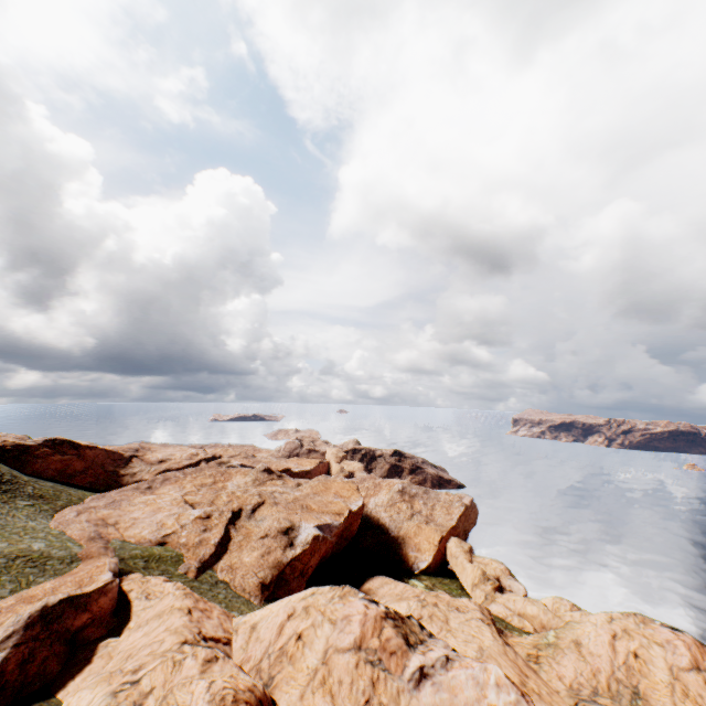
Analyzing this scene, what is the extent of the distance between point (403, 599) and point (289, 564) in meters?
11.7

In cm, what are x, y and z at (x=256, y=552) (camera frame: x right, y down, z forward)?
(-1020, 2105, 3731)

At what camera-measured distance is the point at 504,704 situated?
18844 mm

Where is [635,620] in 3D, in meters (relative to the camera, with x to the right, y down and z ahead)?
(23.70, 22.40, 29.56)

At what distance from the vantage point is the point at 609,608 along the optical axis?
46688 millimetres

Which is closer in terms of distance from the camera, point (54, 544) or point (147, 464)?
point (54, 544)

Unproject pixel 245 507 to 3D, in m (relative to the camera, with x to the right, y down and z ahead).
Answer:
(-14.15, 20.39, 46.44)

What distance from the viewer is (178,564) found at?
3434 cm

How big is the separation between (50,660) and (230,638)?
955 cm

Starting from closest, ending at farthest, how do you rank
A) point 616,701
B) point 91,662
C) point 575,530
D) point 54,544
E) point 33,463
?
point 91,662 < point 616,701 < point 54,544 < point 33,463 < point 575,530

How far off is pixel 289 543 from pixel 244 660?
16803mm

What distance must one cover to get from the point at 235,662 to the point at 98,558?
19.4 metres

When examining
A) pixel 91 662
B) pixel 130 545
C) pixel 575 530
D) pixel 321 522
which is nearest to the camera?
pixel 91 662

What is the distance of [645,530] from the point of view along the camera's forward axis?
74.2 meters

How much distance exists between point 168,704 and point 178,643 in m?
4.03

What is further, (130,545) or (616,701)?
(130,545)

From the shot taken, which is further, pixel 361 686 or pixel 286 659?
pixel 286 659

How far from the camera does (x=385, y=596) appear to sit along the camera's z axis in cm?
3597

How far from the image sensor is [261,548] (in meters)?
37.4

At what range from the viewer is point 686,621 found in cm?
4453

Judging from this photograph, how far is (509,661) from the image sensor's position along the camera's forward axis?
2673 centimetres

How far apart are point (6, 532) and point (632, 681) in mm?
53722

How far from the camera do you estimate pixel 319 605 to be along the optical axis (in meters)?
23.6
